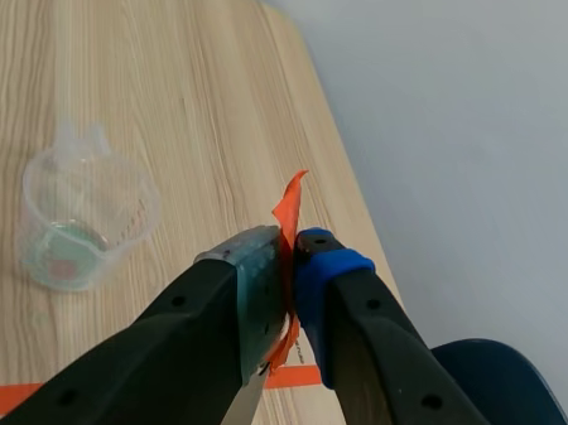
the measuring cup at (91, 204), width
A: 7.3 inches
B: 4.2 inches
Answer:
B
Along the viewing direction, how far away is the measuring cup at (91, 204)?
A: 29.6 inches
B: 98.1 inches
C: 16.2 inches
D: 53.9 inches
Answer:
C
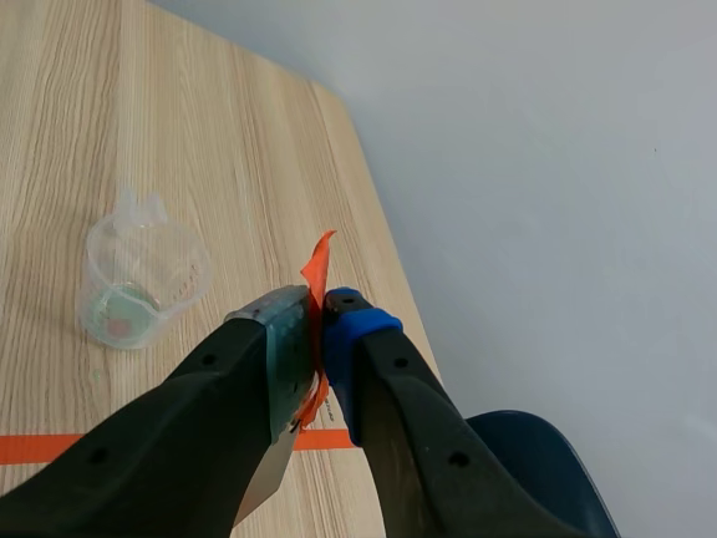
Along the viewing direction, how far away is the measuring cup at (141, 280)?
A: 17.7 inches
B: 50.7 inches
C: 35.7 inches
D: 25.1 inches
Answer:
A
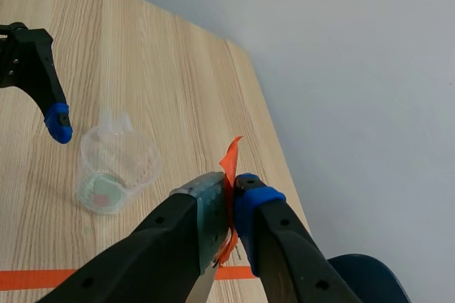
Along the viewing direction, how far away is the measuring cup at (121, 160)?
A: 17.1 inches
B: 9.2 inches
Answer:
A
